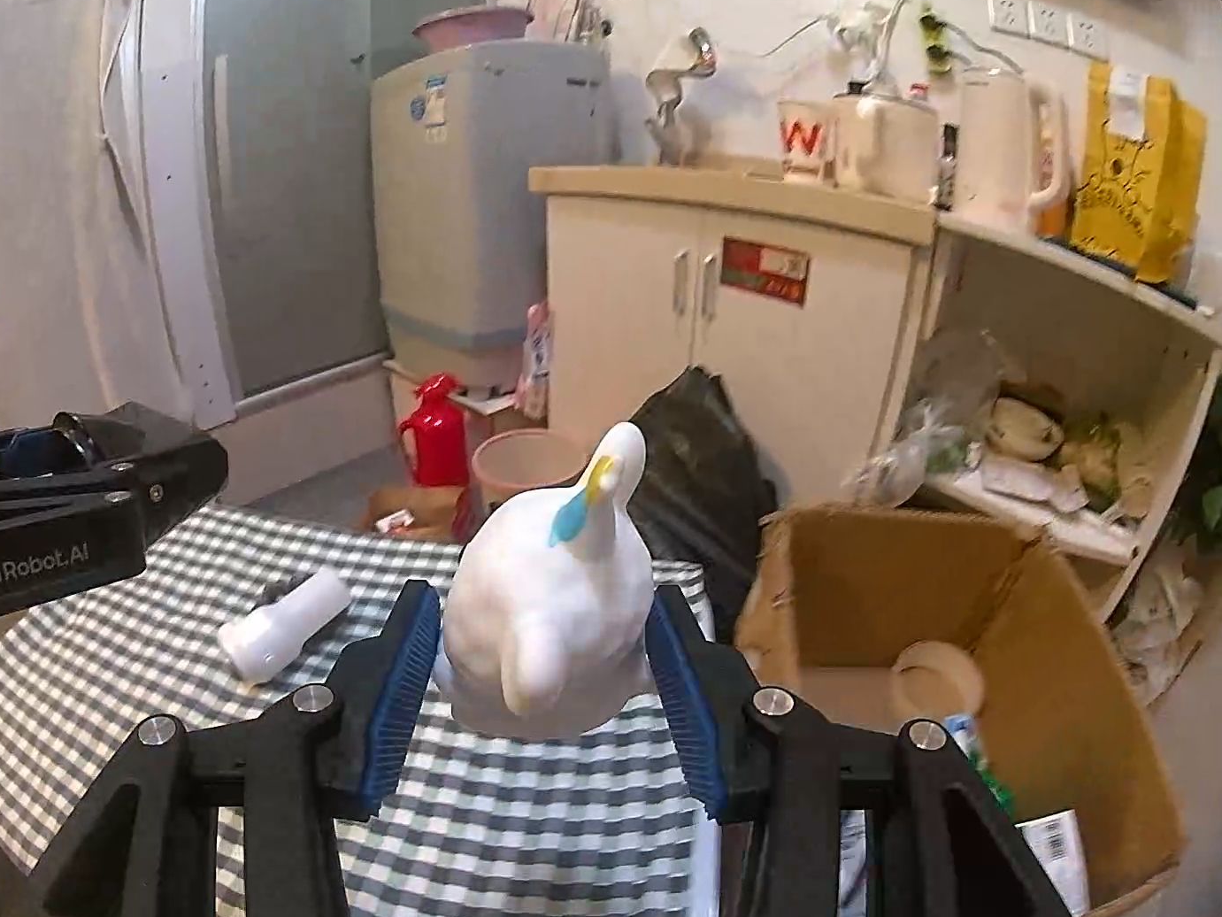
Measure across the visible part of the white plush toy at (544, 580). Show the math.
Actual size ≈ 3.9 cm
Edge pixels: (455, 576), (653, 585)
Size in the image = √((653 − 455)² + (585 − 576)²) = 198 px
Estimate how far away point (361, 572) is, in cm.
42.0
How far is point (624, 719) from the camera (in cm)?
29.3
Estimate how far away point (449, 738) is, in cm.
28.7
